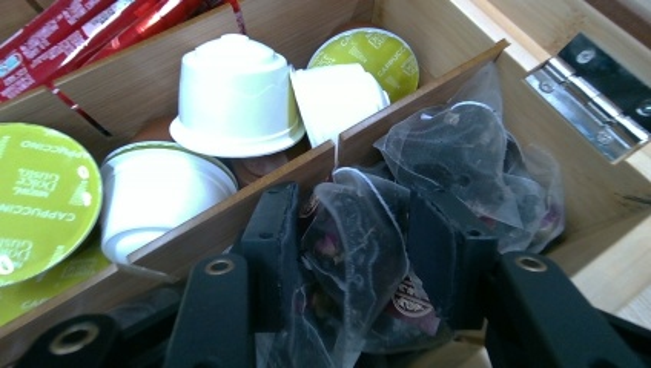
Between the spot at <263, 22> and the hinge at <596, 95>, what's closest to the camera?
[A] the hinge at <596, 95>
[B] the spot at <263, 22>
Answer: A
what is distance between the hinge at <596, 95> and the spot at <343, 86>
[A] 83 millimeters
[B] 40 millimeters
Answer: A
What distance is the spot at <135, 78> from the camera at?
[A] 216 millimeters
[B] 124 millimeters
Answer: B
Find out if the spot at <343, 86> is farther than 60 millimeters from the camera
[A] Yes
[B] No
Answer: A
I'd like the distance from the camera to the spot at <485, 101>.
[A] 180 millimeters
[B] 109 millimeters
[C] 297 millimeters
Answer: B
Order the spot at <100, 302> and the spot at <490, 241> by distance to the camera: which is closest?
[A] the spot at <490, 241>
[B] the spot at <100, 302>
Answer: A
Let me know the depth of the spot at <232, 55>.
[A] 25 millimeters
[B] 68 millimeters
[C] 41 millimeters
[D] 112 millimeters
Answer: D
